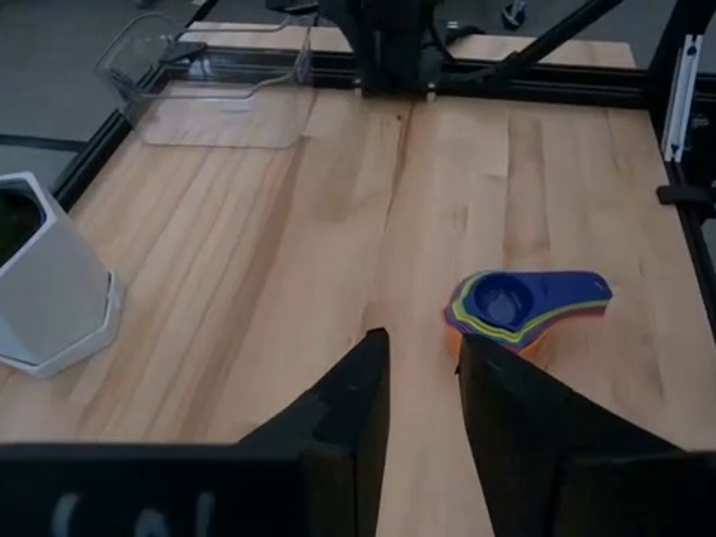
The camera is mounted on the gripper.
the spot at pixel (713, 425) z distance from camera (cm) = 39
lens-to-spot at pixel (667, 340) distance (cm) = 44
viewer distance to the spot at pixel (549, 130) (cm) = 65
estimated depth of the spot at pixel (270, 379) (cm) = 45
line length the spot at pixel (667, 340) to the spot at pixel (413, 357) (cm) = 24
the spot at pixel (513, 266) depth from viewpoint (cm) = 51
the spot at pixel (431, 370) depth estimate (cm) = 44
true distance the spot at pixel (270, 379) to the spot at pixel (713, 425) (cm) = 39
